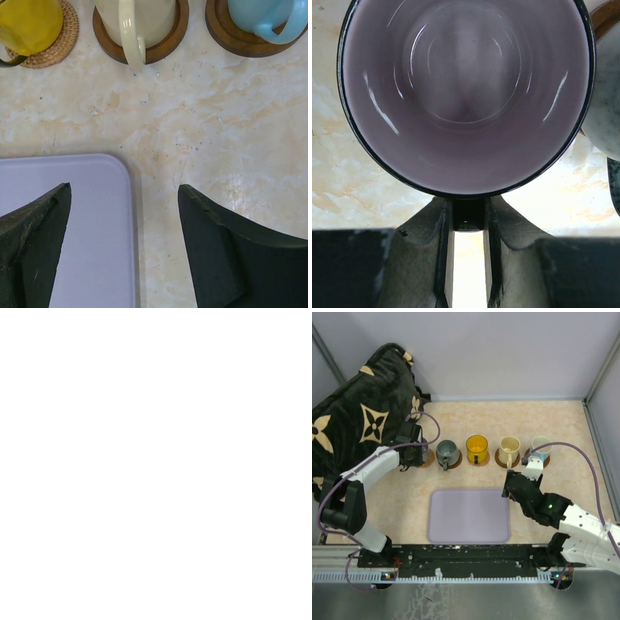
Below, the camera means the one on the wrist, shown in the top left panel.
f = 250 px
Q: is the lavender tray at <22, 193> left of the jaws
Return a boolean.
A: true
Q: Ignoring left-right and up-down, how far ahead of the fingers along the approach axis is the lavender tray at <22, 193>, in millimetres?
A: 73 mm
